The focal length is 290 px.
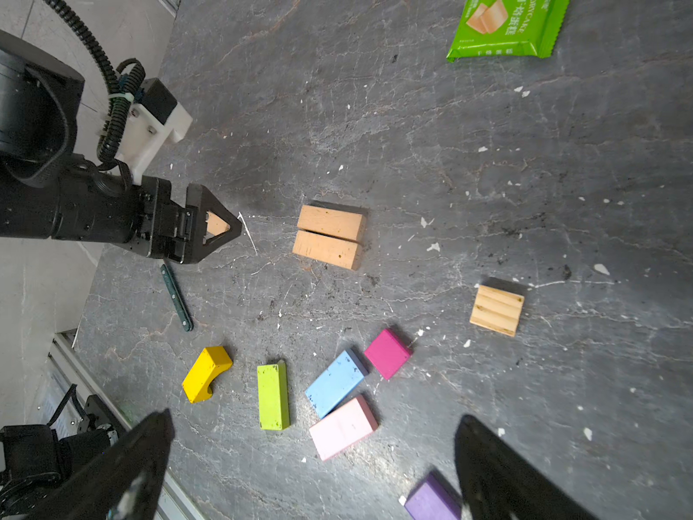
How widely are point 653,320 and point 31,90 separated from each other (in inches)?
15.96

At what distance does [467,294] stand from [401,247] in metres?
0.069

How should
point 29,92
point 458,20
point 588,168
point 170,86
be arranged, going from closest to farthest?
point 29,92, point 588,168, point 458,20, point 170,86

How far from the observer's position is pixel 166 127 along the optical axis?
25.3 centimetres

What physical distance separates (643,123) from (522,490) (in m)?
0.272

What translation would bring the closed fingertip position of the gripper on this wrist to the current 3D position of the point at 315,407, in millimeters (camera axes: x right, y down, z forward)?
(-19, 82, 184)

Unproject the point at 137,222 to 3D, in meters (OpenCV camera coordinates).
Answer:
(-0.188, -0.032, 0.240)

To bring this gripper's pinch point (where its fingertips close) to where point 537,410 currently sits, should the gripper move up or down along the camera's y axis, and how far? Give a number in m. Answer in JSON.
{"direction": "down", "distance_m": 0.051}

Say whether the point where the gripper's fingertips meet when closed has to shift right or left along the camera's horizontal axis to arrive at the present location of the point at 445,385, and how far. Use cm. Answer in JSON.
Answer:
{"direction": "right", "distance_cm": 9.3}

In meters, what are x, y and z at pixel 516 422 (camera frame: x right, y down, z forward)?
(0.124, 0.112, 0.229)

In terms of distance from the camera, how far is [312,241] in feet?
1.020

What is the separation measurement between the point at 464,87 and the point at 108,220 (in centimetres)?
33.9

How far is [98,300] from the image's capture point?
1.649ft

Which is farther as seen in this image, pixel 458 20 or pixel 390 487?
pixel 458 20

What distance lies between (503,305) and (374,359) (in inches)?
4.31

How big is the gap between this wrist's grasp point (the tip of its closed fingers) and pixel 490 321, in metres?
0.185

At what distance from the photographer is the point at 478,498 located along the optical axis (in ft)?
0.284

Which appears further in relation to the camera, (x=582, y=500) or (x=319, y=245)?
(x=319, y=245)

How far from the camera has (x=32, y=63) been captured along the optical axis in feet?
0.468

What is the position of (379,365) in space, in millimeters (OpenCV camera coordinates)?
(27, 87, 260)

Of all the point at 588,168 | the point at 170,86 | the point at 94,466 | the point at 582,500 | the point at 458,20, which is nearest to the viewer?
the point at 94,466

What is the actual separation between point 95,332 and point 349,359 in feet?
1.699

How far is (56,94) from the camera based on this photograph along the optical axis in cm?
15.2

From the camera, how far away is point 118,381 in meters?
0.435

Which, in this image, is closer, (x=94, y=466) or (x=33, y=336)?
(x=94, y=466)

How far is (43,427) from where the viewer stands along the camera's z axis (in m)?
0.337

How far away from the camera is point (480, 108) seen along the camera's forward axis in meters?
0.279
